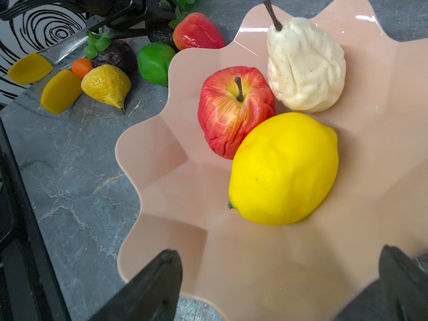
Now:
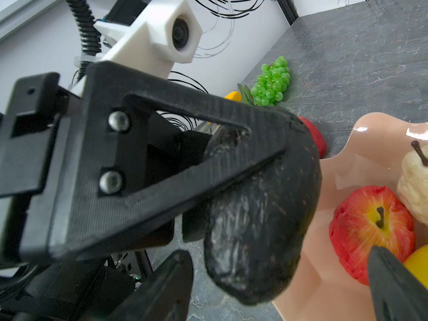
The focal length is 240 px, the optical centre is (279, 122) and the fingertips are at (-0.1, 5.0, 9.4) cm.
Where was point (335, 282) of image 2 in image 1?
[202, 162]
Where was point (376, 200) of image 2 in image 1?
[241, 76]
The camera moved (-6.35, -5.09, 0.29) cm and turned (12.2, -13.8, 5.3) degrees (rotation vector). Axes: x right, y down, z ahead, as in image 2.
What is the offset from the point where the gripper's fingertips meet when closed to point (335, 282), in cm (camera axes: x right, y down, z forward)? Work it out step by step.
Same point in image 1: (202, 162)
Lens distortion: small
Corrected for the turn = (202, 162) rotated by (-12.2, 13.8, -5.3) degrees = (266, 219)
Shift in x = 266 - 335 = -69 px
Pixels from centre = 266 - 279 = -13 px
Depth = (focal length × move right - pixels from centre × move ahead) / shift = (240 × (-6.35) - (-13) × 0.29) / (-69) = (-1524 - (-3.77)) / (-69) = -1520.23 / (-69) = 22.0 cm
Right of the camera ≈ 5.2 cm
Down from the camera ≈ 13.8 cm
From the fingertips = (right, down, depth) - fingertips = (5.2, 13.8, 22.0) - (-0.1, 5.0, 9.4) = (5.3, 8.8, 12.6) cm
Between the fingers? no
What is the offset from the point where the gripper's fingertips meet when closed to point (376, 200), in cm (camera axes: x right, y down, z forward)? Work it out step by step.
Same point in image 1: (241, 76)
Lens distortion: small
Corrected for the turn = (241, 76) rotated by (-12.2, 13.8, -5.3) degrees = (298, 129)
Shift in x = 298 - 376 = -78 px
Pixels from centre = 298 - 279 = 19 px
Depth = (focal length × move right - pixels from centre × move ahead) / shift = (240 × (-6.35) - 19 × 0.29) / (-78) = (-1524 - 5.51) / (-78) = -1529.51 / (-78) = 19.6 cm
Right of the camera ≈ 8.0 cm
Down from the camera ≈ 6.0 cm
From the fingertips = (right, down, depth) - fingertips = (8.0, 6.0, 19.6) - (-0.1, 5.0, 9.4) = (8.1, 1.0, 10.2) cm
Between the fingers? no
